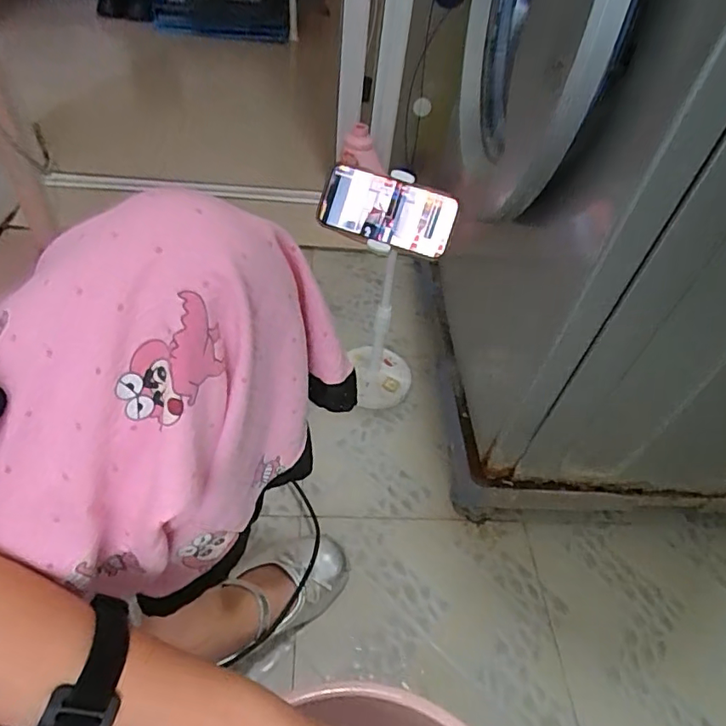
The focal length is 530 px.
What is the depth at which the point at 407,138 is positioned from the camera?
1156mm

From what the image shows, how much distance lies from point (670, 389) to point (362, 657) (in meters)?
0.430

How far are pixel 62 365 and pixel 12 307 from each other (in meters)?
0.050

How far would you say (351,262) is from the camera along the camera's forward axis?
1065 mm

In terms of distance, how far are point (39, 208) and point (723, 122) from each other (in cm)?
81.4

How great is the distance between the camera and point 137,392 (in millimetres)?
277

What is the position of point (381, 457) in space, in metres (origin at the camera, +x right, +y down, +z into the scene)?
(0.026, 0.136, 0.757)

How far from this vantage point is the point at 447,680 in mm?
572

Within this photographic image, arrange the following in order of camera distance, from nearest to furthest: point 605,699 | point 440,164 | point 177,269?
point 177,269 → point 605,699 → point 440,164

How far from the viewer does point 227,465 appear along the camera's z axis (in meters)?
0.334

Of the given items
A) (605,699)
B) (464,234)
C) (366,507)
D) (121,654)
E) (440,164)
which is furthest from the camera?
(440,164)

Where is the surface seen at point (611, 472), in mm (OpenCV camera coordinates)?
(294, 129, 622)

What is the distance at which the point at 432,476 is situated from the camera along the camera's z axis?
739 millimetres

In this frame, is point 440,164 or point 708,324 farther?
point 440,164

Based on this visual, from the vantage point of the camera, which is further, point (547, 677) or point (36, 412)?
point (547, 677)

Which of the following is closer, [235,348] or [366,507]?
[235,348]

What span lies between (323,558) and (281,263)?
15.98 inches

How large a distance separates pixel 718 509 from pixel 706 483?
0.293ft

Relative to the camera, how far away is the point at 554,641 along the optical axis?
0.607 m

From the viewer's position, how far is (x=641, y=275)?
16.24 inches

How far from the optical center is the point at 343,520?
27.01 inches

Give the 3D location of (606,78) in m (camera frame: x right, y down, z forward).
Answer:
(0.174, -0.203, 0.376)

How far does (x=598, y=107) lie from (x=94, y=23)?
2.086m
